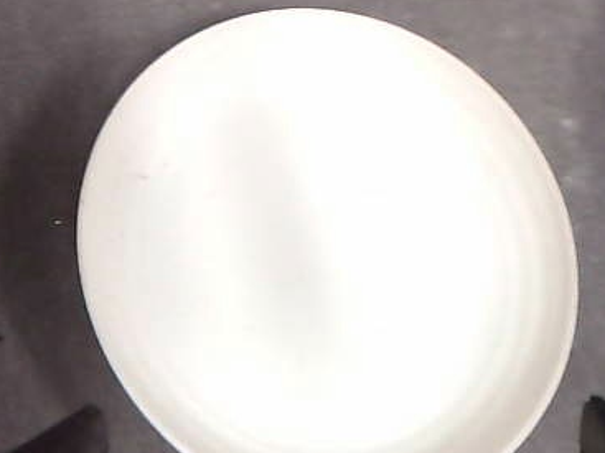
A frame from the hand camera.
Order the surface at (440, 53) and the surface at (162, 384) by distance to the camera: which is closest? The surface at (162, 384).
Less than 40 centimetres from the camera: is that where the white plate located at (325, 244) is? Yep.
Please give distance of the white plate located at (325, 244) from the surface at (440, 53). 10.1 centimetres.
